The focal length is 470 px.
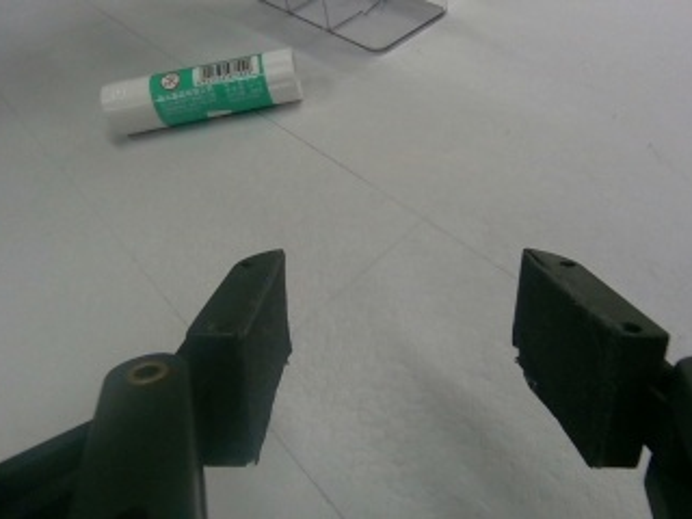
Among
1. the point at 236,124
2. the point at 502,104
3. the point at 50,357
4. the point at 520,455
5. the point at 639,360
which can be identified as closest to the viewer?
the point at 639,360

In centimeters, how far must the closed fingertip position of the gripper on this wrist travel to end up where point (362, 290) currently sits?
5.8

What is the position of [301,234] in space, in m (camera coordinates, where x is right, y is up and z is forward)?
(-0.018, 0.010, 0.190)

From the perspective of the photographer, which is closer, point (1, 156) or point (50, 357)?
point (50, 357)

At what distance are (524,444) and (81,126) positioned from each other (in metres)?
0.27

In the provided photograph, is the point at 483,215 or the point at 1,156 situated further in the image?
the point at 1,156

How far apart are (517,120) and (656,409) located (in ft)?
0.56

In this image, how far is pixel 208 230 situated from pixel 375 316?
0.08 meters

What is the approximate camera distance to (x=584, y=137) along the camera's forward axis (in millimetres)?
196

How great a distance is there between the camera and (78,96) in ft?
0.93

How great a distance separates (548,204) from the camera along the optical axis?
0.18m

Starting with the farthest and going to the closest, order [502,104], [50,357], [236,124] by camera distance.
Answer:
[236,124] → [502,104] → [50,357]

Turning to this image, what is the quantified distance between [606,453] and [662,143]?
0.544 feet

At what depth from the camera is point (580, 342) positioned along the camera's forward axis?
75 mm

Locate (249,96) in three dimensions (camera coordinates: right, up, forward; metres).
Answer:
(-0.047, 0.080, 0.230)

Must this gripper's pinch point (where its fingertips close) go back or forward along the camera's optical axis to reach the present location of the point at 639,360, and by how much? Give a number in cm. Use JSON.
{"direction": "back", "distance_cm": 4.6}

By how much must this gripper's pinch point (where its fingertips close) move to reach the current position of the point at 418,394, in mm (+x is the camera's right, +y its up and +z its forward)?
(10, -35, 32)

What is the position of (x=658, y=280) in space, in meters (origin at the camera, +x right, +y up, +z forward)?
(0.104, -0.007, 0.152)

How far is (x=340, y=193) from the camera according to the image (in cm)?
20.0

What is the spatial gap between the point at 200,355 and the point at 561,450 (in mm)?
106

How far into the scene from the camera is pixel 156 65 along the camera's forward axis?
0.953 ft

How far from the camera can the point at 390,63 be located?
0.25 meters

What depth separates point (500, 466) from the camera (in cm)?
12.8

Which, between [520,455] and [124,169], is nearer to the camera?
[520,455]

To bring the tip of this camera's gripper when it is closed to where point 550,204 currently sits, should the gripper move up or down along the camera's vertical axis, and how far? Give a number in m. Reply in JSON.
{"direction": "up", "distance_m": 0.028}

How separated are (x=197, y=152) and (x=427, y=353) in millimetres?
152

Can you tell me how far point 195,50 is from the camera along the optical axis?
295 mm
